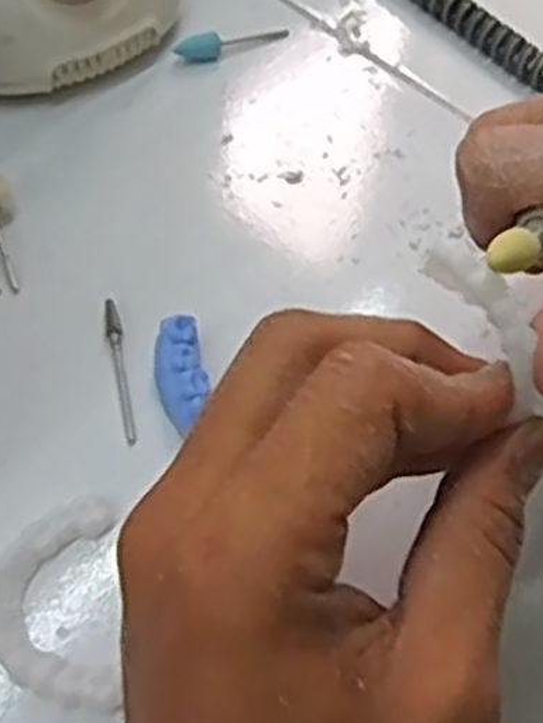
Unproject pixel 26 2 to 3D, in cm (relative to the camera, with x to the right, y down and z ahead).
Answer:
(-8.9, -13.0, 34.3)

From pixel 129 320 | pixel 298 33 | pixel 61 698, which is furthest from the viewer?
pixel 298 33

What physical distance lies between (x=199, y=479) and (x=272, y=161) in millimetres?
189

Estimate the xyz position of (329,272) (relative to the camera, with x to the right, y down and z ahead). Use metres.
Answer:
(0.020, -0.032, 0.345)

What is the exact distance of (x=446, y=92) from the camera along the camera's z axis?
39.4cm

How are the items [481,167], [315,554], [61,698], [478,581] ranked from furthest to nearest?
[61,698], [481,167], [478,581], [315,554]

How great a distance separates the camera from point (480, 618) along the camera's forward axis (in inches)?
8.28

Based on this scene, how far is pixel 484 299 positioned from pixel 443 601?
0.216 ft

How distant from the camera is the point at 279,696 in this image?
0.187 metres

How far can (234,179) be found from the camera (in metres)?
0.362

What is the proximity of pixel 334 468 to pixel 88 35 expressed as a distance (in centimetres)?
23.4

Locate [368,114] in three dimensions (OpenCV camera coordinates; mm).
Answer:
(39, -99, 383)

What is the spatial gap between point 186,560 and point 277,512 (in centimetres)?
1.9

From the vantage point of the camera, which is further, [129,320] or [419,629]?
[129,320]

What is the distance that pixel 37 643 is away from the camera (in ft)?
0.916

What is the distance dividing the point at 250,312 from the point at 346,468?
14.6 centimetres

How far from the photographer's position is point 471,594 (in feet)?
0.694

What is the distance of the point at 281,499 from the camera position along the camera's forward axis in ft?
0.621

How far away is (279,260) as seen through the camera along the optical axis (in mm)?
345

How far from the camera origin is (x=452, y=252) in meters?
0.221

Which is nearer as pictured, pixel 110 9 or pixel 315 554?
pixel 315 554

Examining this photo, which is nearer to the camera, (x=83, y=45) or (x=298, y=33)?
(x=83, y=45)

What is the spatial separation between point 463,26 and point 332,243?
0.127m
